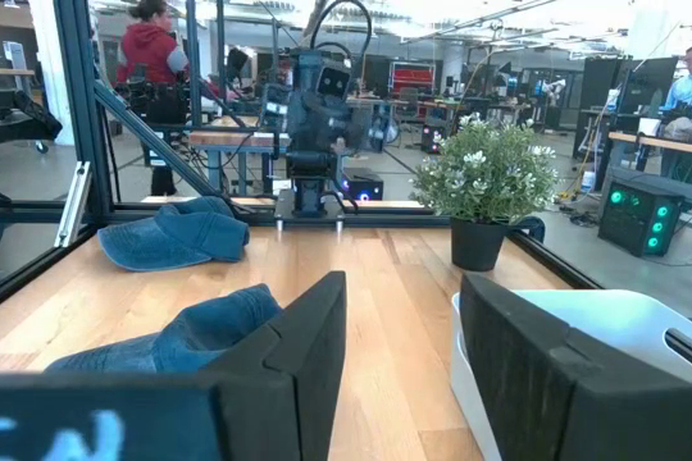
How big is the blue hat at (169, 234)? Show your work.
True size ≈ 19.3 cm
Endpoints: (101, 242), (246, 226)
Apparent size = √((246 - 101)² + (242 - 226)²) = 146 px
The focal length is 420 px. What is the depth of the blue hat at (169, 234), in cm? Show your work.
Distance from the camera = focal length × true size / apparent size = 420 × 19.3 / 146 = 55.5 cm
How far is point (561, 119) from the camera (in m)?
4.430
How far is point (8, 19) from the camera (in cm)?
391.3
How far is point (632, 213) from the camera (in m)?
3.356
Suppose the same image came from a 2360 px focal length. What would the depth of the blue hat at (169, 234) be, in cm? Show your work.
Distance from the camera = focal length × true size / apparent size = 2360 × 19.3 / 146 = 312.0 cm
